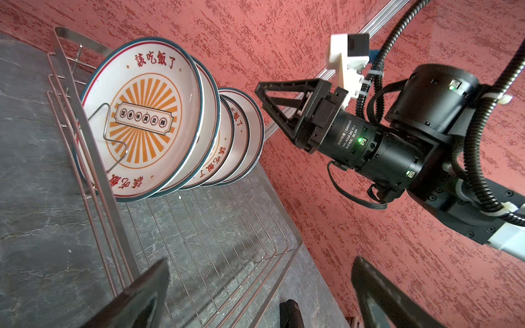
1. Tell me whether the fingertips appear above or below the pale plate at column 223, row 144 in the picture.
below
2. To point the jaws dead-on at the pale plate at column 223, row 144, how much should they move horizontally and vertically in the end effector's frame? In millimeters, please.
left: 60 and down: 26
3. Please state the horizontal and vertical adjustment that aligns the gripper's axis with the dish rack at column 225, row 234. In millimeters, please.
left: 71 and down: 214
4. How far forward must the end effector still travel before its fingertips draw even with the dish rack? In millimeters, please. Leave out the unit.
227
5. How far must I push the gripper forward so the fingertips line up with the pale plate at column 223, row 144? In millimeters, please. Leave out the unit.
234
